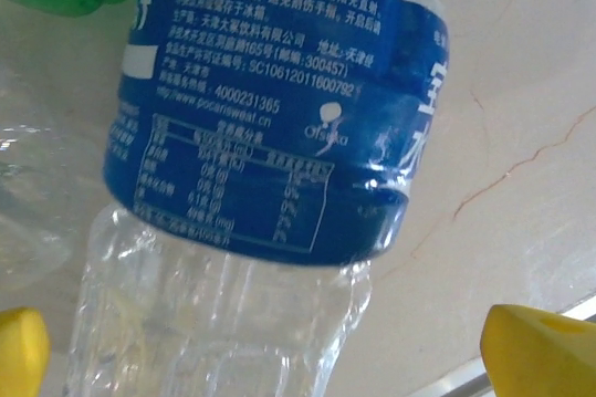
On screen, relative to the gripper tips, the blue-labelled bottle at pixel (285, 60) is higher.
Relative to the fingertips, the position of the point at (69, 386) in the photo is lower.
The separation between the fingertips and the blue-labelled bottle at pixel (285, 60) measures 6 centimetres.
